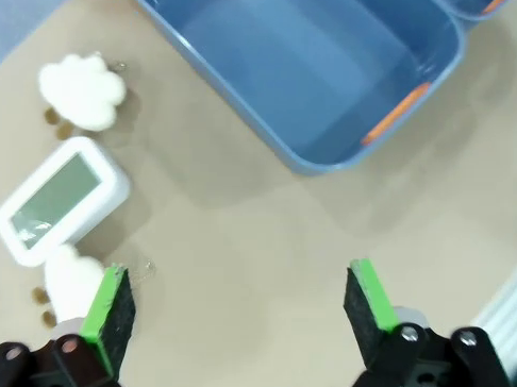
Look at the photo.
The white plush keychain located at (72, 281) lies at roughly 32.0 cm from the camera.
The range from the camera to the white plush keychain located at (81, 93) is 37.0 cm.
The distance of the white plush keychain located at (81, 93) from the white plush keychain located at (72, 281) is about 18.8 cm.
